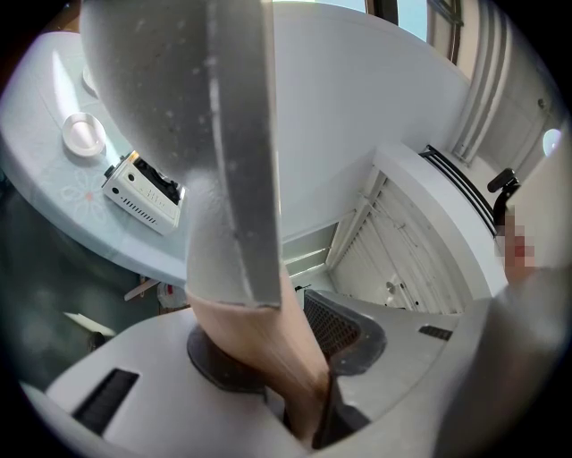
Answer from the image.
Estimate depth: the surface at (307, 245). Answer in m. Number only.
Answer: 3.12
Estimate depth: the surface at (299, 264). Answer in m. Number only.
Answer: 3.95
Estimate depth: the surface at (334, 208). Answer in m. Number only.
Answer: 1.90
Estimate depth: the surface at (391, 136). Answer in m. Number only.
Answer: 1.11
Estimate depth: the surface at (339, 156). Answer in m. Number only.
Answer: 1.16
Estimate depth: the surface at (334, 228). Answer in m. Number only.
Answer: 2.98
